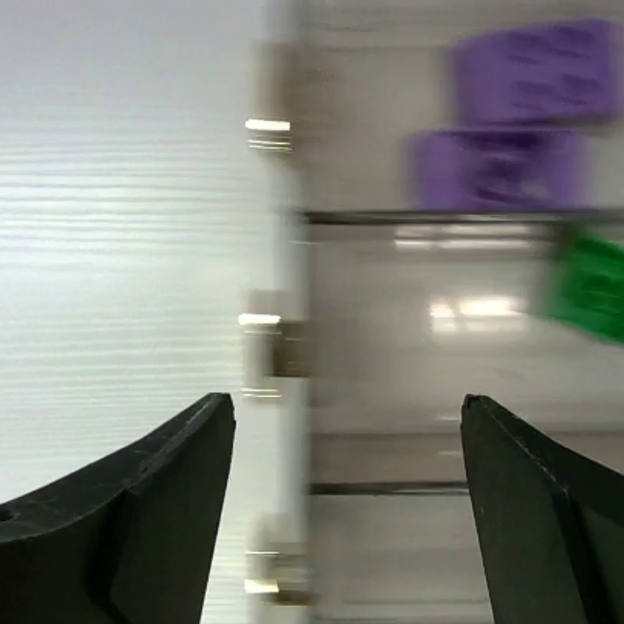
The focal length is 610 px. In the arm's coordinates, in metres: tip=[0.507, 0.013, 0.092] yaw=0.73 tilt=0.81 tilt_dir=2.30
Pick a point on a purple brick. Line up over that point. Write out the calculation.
Purple brick: at (545, 71)
Spot straight below the gripper: (348, 365)
Gap right in the picture ≈ 0.067 m
Gap up in the picture ≈ 0.102 m
Picture right, in the arm's axes = (cos(yaw), sin(yaw)) = (cos(0.73), sin(0.73)) = (0.745, 0.667)
Picture up, in the arm's axes = (-sin(yaw), cos(yaw)) = (-0.667, 0.745)
Move = gap right * picture right + gap up * picture up = 0.067 * (0.745, 0.667) + 0.102 * (-0.667, 0.745) = (-0.018, 0.121) m
Target = tip + move = (0.507, 0.013) + (-0.018, 0.121) = (0.489, 0.134) m
Length of the move = sqrt((-0.018)^2 + 0.121^2) = 0.122 m
Lined up to begin with (within 0.02 m)? 0.122 >= 0.02, so no
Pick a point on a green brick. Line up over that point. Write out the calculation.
Green brick: at (606, 285)
Spot straight below the gripper: (348, 365)
Gap right in the picture ≈ 0.089 m
Gap up in the picture ≈ 0.029 m
Picture right, in the arm's axes = (cos(yaw), sin(yaw)) = (cos(0.73), sin(0.73)) = (0.745, 0.667)
Picture up, in the arm's axes = (-sin(yaw), cos(yaw)) = (-0.667, 0.745)
Move = gap right * picture right + gap up * picture up = 0.089 * (0.745, 0.667) + 0.029 * (-0.667, 0.745) = (0.047, 0.081) m
Target = tip + move = (0.507, 0.013) + (0.047, 0.081) = (0.554, 0.094) m
Length of the move = sqrt(0.047^2 + 0.081^2) = 0.094 m
Lined up to begin with (within 0.02 m)? 0.094 >= 0.02, so no
